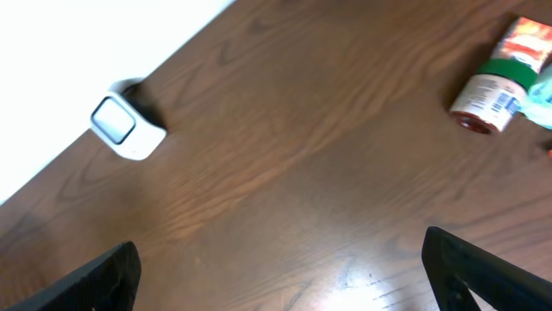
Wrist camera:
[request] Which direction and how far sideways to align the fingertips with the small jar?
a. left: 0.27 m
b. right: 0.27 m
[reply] b. right: 0.27 m
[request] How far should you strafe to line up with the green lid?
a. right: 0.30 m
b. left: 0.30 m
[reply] a. right: 0.30 m
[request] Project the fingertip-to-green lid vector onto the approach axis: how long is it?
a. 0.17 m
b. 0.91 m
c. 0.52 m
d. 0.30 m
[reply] d. 0.30 m
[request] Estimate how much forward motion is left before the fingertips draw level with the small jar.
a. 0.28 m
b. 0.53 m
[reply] a. 0.28 m
